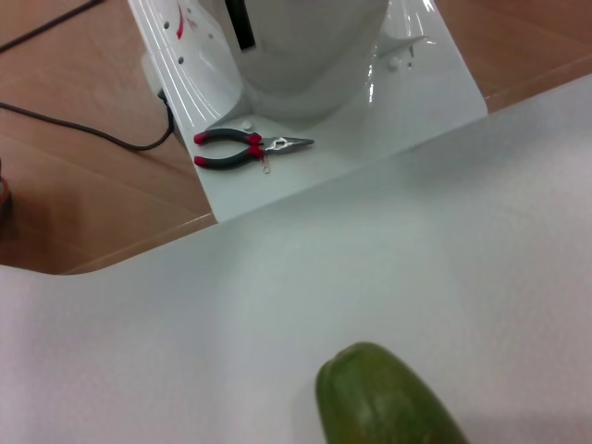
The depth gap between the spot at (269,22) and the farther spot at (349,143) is 17.9 centimetres.
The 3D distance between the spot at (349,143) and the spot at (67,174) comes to 55.6 centimetres.
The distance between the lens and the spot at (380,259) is 23.2 centimetres.
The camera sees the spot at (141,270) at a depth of 23.4 centimetres.
